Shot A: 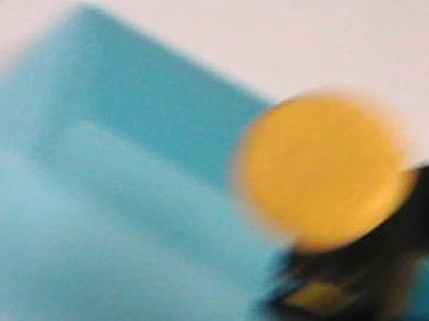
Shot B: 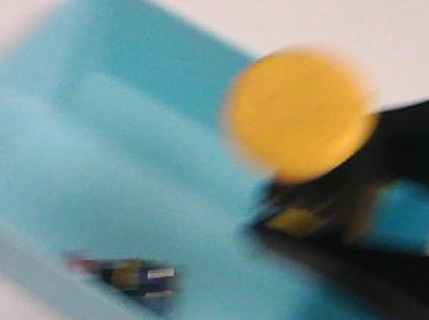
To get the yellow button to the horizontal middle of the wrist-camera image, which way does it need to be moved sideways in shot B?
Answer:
left
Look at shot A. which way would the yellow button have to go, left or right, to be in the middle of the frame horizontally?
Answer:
left
